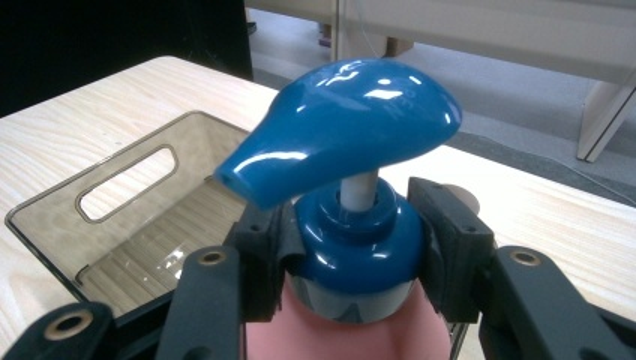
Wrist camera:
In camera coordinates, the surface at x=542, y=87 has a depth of 1.8 m.
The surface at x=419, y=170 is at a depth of 0.3 m.
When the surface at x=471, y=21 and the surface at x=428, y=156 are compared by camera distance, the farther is the surface at x=471, y=21.
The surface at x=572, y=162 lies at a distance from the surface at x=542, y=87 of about 0.7 m.
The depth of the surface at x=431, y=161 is 0.4 m.
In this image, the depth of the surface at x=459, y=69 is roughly 2.0 m.
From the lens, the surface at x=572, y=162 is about 1.4 m away.
